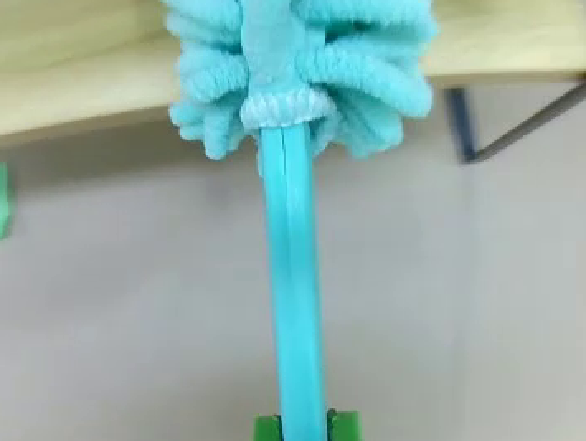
depth to the spot at (271, 68)	119 mm
the spot at (345, 334) z distance from camera	330 mm
estimated depth of the duster at pixel (293, 20)	117 mm
nearest pick (the spot at (548, 17), the spot at (415, 154))	the spot at (548, 17)
depth reading for the spot at (241, 379)	326 mm
viewer distance to the spot at (187, 334)	327 mm
estimated depth of the spot at (426, 151)	342 mm
